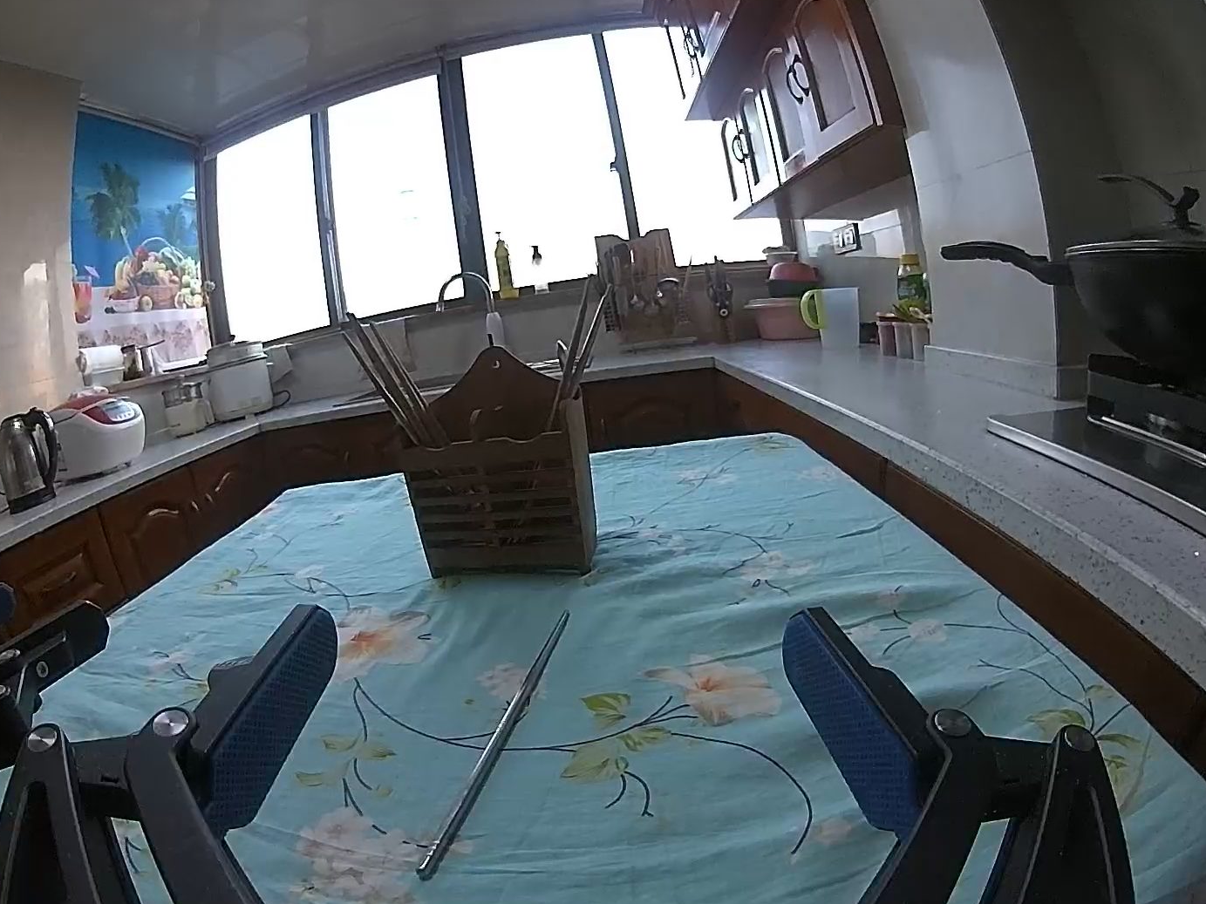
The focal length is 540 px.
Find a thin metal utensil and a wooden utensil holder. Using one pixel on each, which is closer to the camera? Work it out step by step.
Thin metal utensil: at (489, 757), depth ≈ 23.7 cm
Wooden utensil holder: at (499, 501), depth ≈ 42.8 cm
Compare the depths: 23.7 < 42.8
Answer: thin metal utensil
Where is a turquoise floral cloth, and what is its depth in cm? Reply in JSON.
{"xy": [664, 824], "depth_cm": 18.1}
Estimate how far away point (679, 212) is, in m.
1.989
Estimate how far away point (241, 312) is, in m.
2.232
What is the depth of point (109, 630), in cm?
36.9
